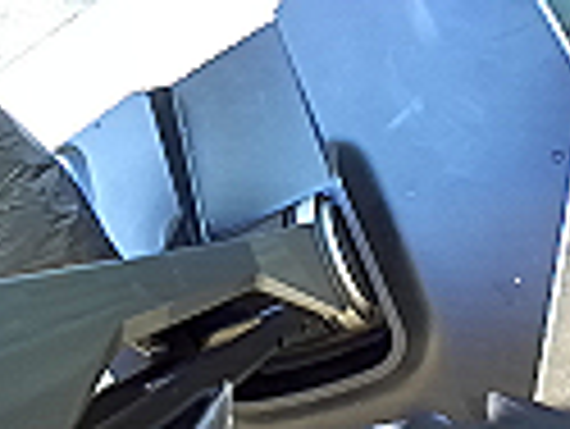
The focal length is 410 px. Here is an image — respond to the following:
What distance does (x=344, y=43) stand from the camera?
1.425 feet

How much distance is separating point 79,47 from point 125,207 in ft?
1.966

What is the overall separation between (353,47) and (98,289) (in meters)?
0.374

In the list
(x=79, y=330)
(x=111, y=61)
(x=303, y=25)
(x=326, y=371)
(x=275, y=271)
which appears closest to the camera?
(x=79, y=330)

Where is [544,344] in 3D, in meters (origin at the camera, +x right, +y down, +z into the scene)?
(0.215, 0.108, 0.330)

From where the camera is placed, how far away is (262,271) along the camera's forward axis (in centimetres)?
26.1

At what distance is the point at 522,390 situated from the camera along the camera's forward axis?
0.331 m

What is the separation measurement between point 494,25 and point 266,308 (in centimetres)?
32.5

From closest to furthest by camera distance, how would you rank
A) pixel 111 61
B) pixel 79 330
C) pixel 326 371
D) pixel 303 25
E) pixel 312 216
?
pixel 79 330
pixel 312 216
pixel 326 371
pixel 303 25
pixel 111 61

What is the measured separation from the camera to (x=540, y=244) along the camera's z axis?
1.109 ft

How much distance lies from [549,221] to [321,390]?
0.249m

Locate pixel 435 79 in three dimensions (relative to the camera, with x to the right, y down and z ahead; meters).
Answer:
(0.145, -0.130, 0.389)

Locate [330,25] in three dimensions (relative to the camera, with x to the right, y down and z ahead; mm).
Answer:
(50, -205, 444)

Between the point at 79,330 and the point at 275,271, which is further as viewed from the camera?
the point at 275,271

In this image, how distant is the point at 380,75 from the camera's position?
41.3 centimetres

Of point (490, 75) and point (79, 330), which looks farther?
point (490, 75)

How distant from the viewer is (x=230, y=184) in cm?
51.7

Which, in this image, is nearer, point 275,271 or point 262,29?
point 275,271

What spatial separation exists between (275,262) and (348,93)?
230mm

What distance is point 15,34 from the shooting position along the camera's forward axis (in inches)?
41.13

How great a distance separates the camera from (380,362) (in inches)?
14.04

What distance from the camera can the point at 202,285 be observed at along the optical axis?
20.3cm

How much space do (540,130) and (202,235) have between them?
37.9 centimetres
